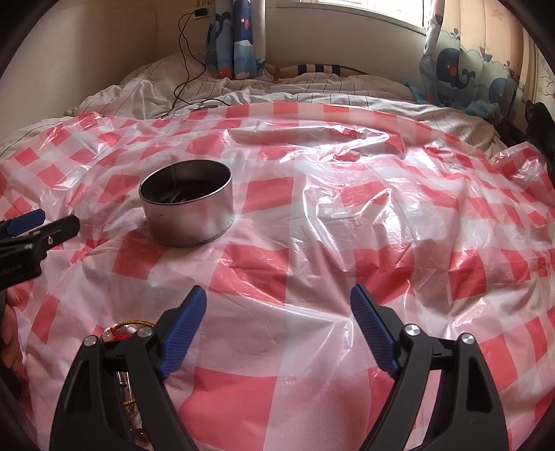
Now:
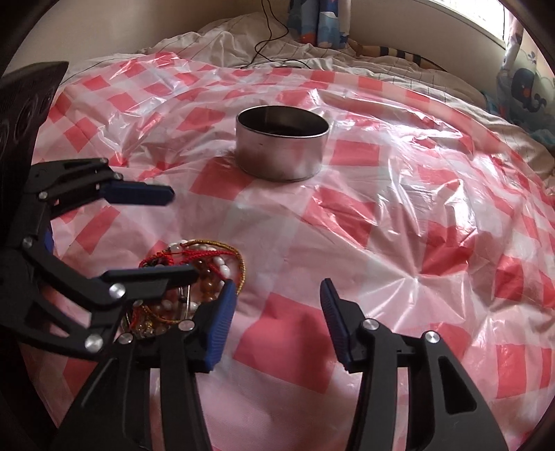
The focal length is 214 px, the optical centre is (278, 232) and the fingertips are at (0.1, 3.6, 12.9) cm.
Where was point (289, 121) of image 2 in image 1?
[197, 175]
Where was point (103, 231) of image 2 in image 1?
[51, 320]
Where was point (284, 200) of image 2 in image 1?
[191, 271]
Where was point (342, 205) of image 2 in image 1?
[252, 261]
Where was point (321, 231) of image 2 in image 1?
[229, 298]
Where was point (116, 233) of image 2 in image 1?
[61, 322]
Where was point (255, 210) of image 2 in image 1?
[165, 287]
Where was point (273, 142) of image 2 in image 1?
[172, 211]
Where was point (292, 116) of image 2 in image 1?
[197, 169]
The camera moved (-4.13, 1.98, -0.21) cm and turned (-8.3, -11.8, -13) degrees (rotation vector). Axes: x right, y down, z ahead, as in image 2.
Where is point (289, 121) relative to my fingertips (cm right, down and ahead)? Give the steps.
Match in image 1: (197, 175)
Lens distortion: too large to triangulate
Depth ≈ 23.6 cm
Right of the camera ≈ 1.3 cm
Down from the camera ≈ -13.6 cm
From the fingertips = (right, down, depth) − fingertips = (1.3, -13.6, 23.6) − (0.1, 3.6, 12.9) = (1.2, -17.2, 10.7) cm
Between the fingers? no
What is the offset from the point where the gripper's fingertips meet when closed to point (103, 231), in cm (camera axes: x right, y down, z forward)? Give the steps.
Match in image 1: (51, 320)
Lens distortion: too large to triangulate
Depth ≈ 16.0 cm
Right of the camera ≈ -17.5 cm
Down from the camera ≈ -0.2 cm
From the fingertips = (right, down, depth) − fingertips = (-17.5, -0.2, 16.0) − (0.1, 3.6, 12.9) = (-17.6, -3.8, 3.1) cm
Between the fingers? no
